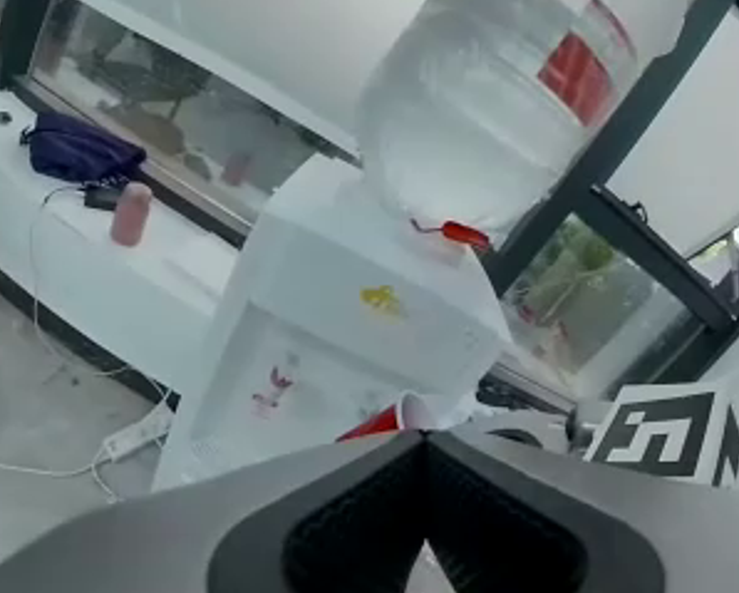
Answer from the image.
- Give me the difference in range between pixel (122, 60) and pixel (402, 296), the first being farther. I need it in inches. Round it. Spell it out.
- twenty-four inches
- distance pixel (224, 137) and pixel (135, 480)
I need it in inches. Round it. Spell it out.
- thirty-seven inches
- closer to camera: pixel (177, 254) or pixel (554, 105)?
- pixel (554, 105)
- Given 60 inches, is pixel (135, 480) nearer the camera than that?
- yes
- Pixel (224, 137) — depth? I need it in inches. Round it. Spell it out.
- forty-one inches
- Need depth of pixel (402, 75) from the camera. I need it in inches. Round it. Spell it out.
- thirteen inches
- What distance is there between pixel (554, 105) and pixel (402, 296)? I need it in inches. Round it. Spell it out.
- nine inches
